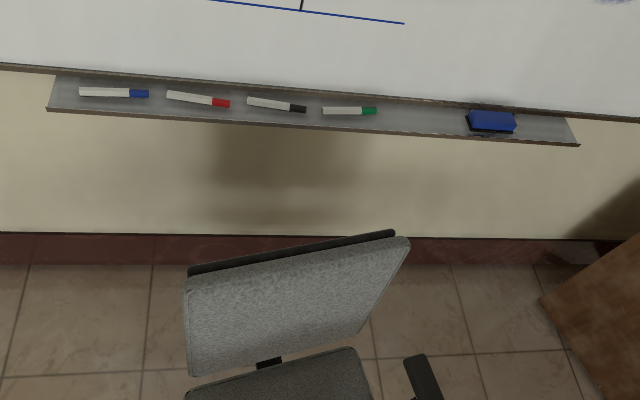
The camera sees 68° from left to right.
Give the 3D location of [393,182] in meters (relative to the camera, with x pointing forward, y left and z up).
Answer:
(1.510, -0.233, 0.055)

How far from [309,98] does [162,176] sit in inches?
20.44

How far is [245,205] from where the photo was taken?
5.028ft

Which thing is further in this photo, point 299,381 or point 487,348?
point 487,348

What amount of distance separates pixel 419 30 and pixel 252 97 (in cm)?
38.5

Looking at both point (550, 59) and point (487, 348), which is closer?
point (550, 59)

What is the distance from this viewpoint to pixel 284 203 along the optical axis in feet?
5.074

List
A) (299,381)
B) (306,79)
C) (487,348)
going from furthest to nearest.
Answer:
1. (487,348)
2. (299,381)
3. (306,79)

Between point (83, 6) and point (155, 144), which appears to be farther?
point (155, 144)

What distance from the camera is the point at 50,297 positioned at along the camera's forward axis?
5.387ft

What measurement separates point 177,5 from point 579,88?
97.5cm

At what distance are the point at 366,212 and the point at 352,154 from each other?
0.338 m

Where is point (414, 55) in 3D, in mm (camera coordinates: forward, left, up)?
(1055, -209, 320)

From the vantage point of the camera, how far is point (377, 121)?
3.687 feet

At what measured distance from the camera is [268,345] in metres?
1.041

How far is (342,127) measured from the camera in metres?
1.078

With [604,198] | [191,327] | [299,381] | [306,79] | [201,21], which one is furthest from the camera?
[604,198]

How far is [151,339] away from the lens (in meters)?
1.636

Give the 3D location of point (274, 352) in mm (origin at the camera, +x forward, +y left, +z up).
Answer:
(1089, 104, -349)

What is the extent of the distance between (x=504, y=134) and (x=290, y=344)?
2.401 feet

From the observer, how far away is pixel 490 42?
1.047 meters

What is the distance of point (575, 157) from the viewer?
1498 millimetres

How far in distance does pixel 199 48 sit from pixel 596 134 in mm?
1154
